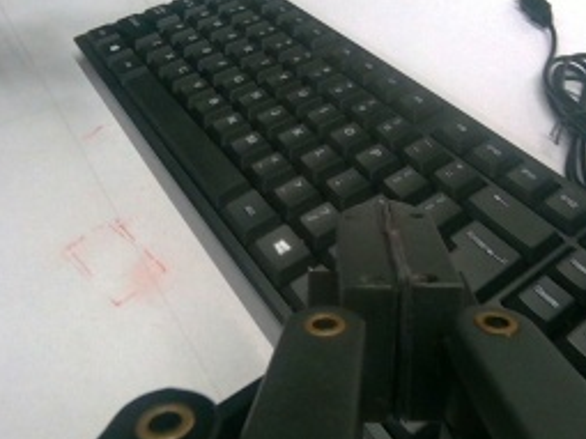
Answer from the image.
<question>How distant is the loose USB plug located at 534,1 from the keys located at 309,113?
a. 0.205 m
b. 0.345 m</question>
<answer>a</answer>
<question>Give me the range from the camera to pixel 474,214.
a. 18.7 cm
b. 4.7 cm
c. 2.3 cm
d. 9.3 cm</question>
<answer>a</answer>
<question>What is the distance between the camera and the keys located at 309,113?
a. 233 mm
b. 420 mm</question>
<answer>a</answer>
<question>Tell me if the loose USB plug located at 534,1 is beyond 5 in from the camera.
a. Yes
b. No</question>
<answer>a</answer>
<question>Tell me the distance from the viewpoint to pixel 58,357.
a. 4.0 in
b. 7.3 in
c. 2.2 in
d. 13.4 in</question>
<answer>b</answer>
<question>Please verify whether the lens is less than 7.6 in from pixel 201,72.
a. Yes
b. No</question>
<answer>b</answer>
